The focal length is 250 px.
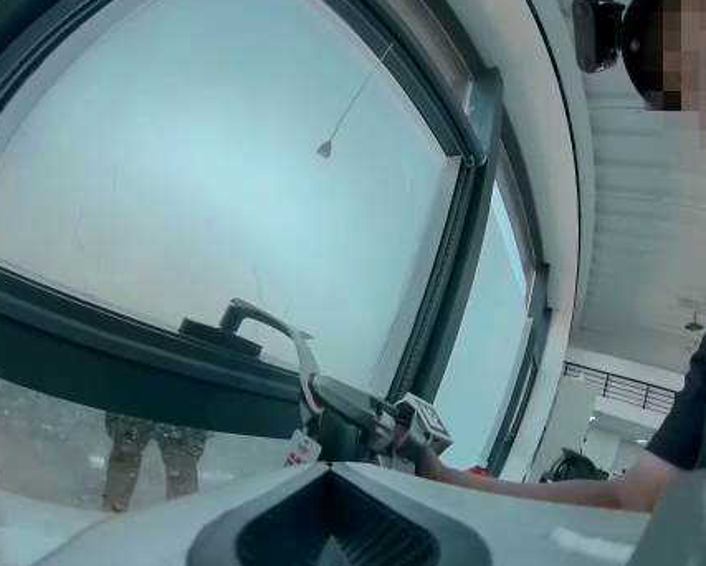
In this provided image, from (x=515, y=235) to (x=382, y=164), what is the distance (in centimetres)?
124.3

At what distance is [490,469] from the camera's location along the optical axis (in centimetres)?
146.7

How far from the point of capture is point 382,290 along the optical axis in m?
0.566

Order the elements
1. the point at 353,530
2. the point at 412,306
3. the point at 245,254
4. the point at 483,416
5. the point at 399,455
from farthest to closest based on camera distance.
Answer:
1. the point at 483,416
2. the point at 412,306
3. the point at 245,254
4. the point at 399,455
5. the point at 353,530

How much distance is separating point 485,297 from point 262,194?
970mm

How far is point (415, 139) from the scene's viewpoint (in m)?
0.639

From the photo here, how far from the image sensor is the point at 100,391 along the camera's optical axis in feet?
0.541

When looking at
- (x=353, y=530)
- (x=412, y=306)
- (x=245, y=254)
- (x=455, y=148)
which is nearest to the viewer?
(x=353, y=530)

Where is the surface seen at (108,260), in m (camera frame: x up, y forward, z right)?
(0.043, 0.221, -0.284)

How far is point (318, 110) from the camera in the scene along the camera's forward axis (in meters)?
0.433

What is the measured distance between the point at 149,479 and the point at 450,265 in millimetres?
751

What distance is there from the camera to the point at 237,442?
32.9cm

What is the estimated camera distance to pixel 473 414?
1096 mm

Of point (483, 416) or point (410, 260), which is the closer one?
point (410, 260)

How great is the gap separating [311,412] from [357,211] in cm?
39.0

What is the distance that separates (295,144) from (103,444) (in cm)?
54.2

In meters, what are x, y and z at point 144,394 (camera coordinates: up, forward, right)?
(-0.112, 0.198, -0.227)

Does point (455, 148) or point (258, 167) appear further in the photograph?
point (455, 148)

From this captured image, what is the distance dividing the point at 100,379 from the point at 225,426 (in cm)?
16.4

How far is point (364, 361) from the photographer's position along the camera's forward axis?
532 mm

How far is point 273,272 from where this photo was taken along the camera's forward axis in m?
0.380

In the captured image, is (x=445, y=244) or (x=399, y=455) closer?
(x=399, y=455)

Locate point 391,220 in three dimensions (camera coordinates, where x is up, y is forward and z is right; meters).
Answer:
(0.142, 0.576, 0.086)
